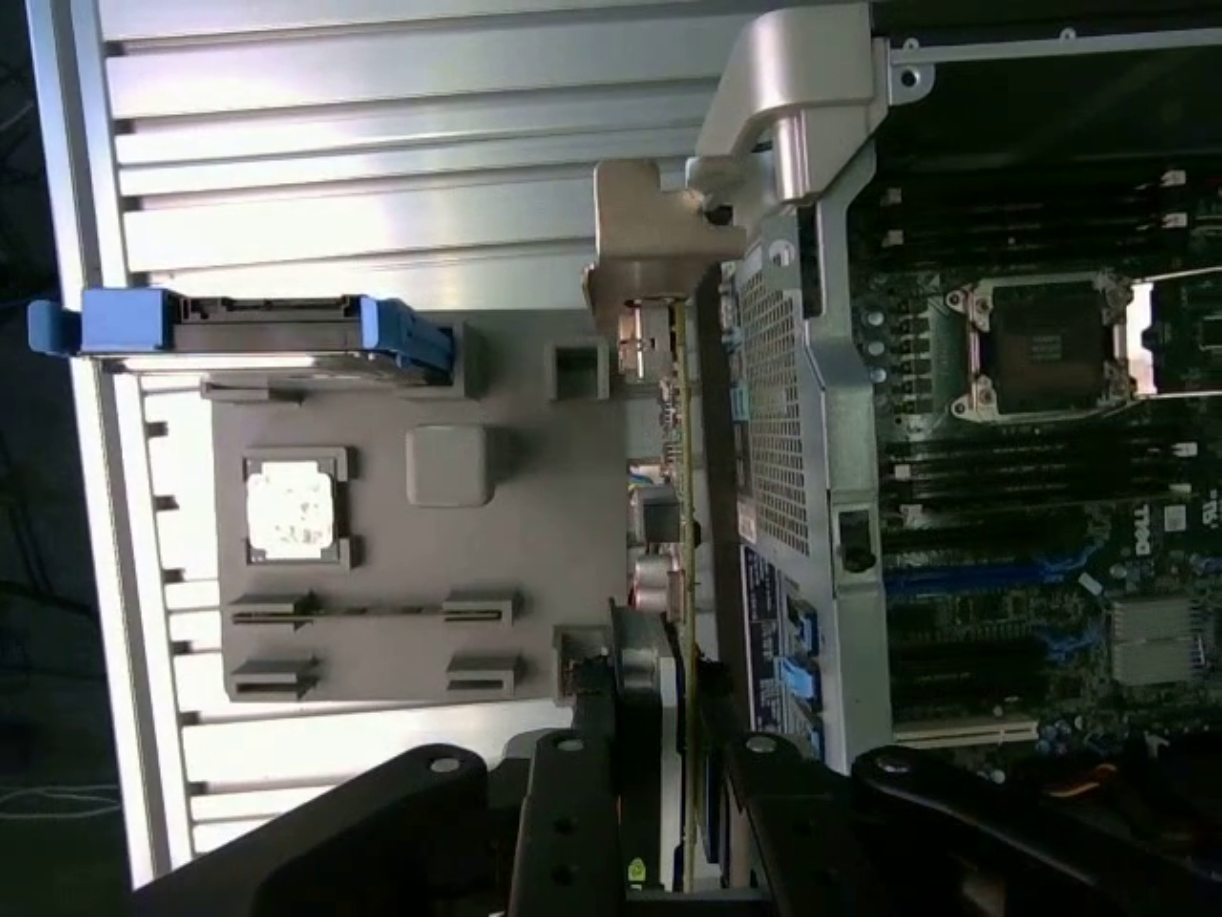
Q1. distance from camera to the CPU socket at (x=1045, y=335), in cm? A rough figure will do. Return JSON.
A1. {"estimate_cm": 38}

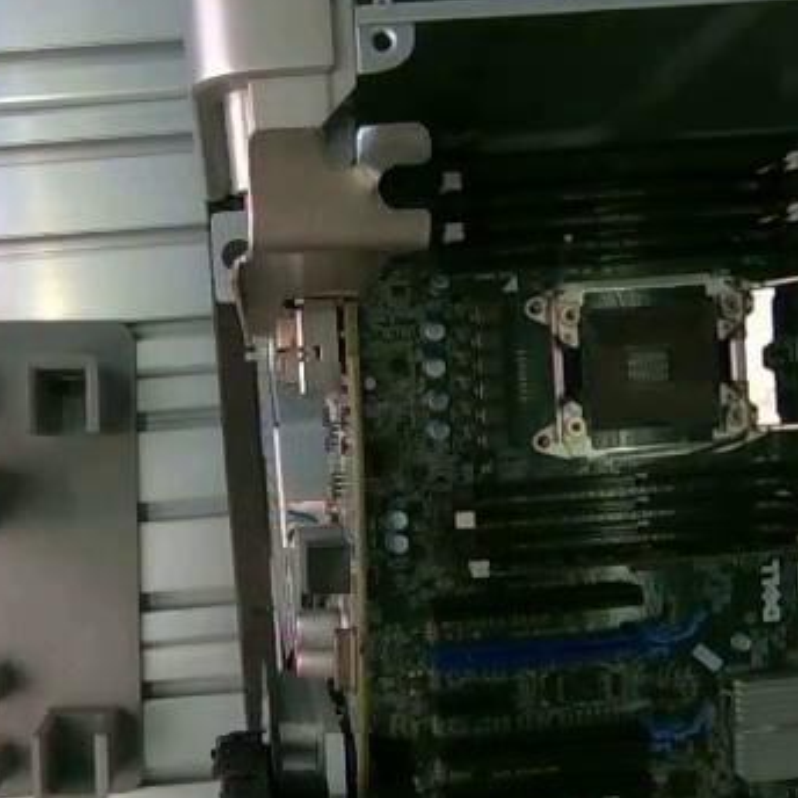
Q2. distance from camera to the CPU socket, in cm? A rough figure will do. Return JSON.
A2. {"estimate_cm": 38}

